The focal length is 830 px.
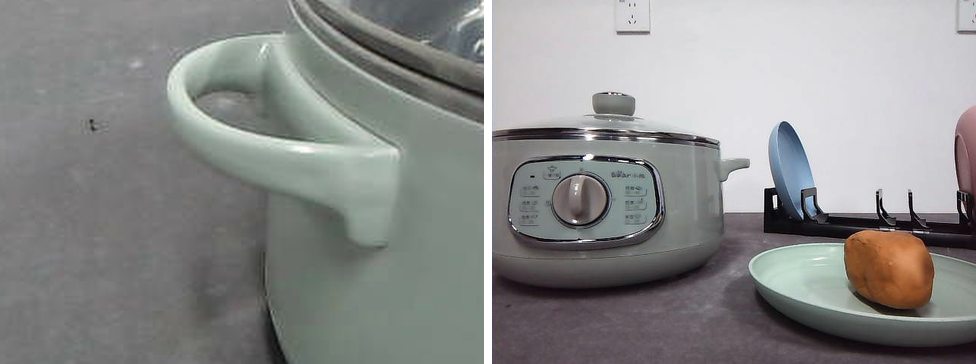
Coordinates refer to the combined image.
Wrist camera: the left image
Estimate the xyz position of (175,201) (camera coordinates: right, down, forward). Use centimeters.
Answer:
(-3.2, 0.9, 40.3)

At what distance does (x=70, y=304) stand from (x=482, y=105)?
0.719 feet

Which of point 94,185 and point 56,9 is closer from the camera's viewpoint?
point 94,185

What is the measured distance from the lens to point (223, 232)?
37.8cm

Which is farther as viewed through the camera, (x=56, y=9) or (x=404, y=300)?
(x=56, y=9)

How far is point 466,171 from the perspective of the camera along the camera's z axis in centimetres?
16.6

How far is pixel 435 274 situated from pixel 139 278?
0.622 feet

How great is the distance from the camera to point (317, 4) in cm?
20.0

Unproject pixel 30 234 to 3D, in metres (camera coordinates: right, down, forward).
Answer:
(-0.098, 0.024, 0.379)

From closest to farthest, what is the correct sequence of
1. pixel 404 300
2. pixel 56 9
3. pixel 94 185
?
pixel 404 300 < pixel 94 185 < pixel 56 9

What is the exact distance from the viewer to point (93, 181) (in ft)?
1.38

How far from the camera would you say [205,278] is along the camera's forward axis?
1.148ft

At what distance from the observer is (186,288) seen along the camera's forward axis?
345 millimetres

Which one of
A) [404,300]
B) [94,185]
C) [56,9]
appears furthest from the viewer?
[56,9]

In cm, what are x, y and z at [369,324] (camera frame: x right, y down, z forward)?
(3.1, 3.5, 20.7)

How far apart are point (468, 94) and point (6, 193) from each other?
29.7 centimetres

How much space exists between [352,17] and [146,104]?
322 millimetres

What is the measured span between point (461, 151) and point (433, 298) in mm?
36

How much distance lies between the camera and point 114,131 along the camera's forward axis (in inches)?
18.39

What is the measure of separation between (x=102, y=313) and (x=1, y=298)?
0.04 m

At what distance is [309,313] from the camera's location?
23.5cm

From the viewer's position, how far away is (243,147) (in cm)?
18.2
